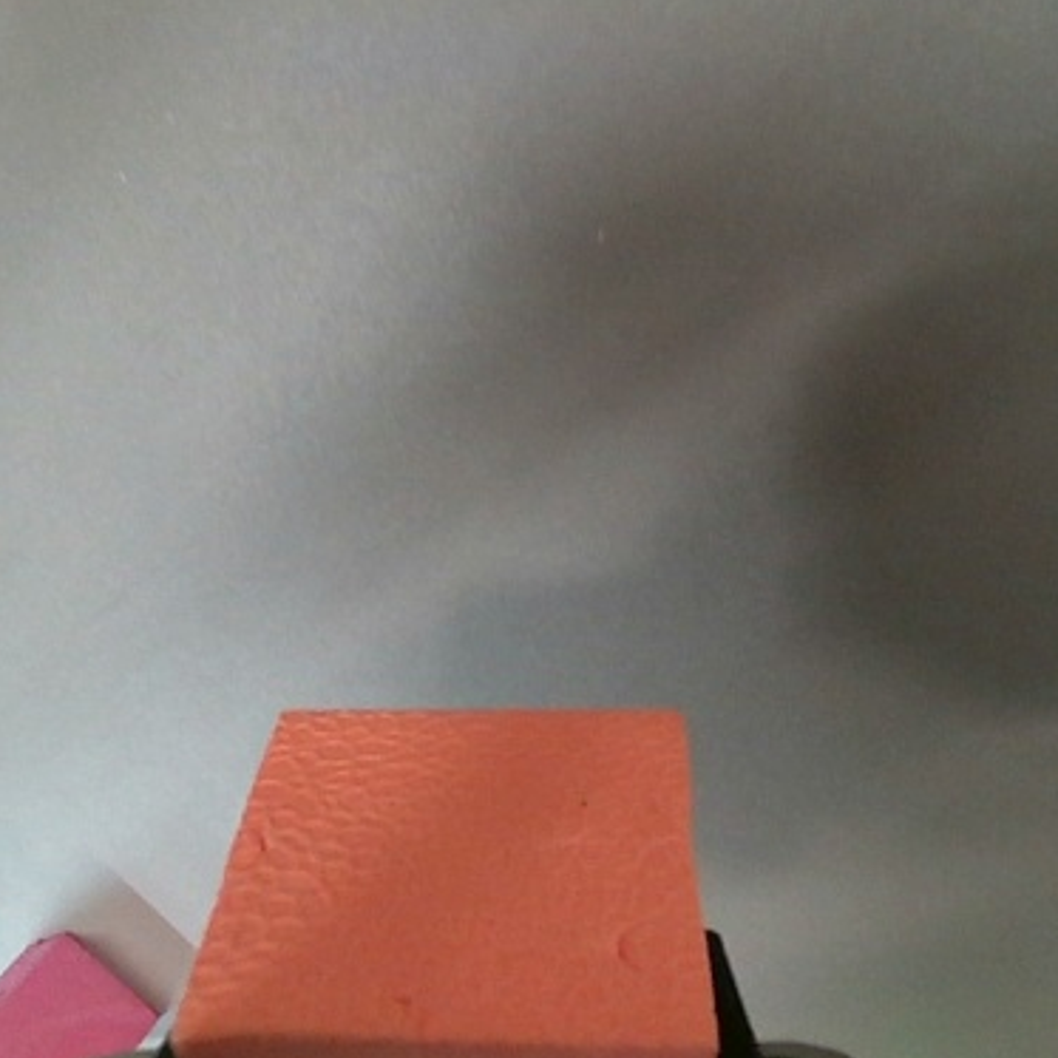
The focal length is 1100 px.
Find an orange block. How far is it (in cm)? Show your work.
Location: (443, 1039)
Endpoints: (191, 985), (710, 985)
Apparent size = 710 − 191 = 519 px
Physical size ≈ 5.5 cm
Depth = focal length × physical size / apparent size = 1100 × 5.5 / 519 = 11.7 cm
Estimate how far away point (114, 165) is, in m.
0.226
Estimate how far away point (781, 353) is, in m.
0.185
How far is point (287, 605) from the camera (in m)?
0.283
